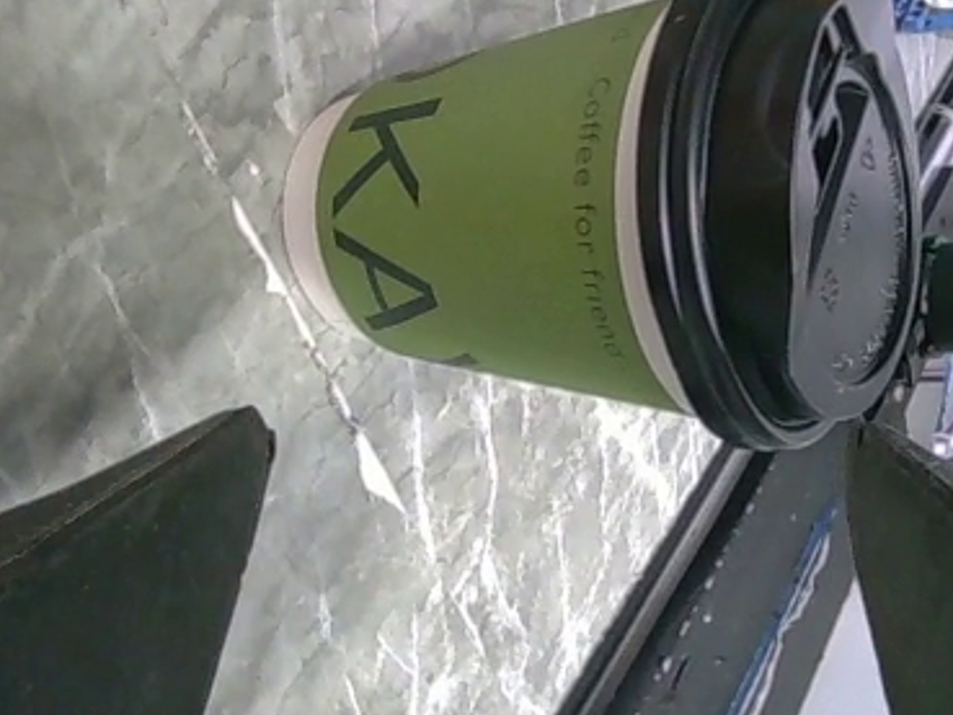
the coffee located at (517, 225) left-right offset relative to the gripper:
left: 0.7 centimetres
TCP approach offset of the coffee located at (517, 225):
4.2 centimetres
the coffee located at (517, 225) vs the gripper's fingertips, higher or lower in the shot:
higher
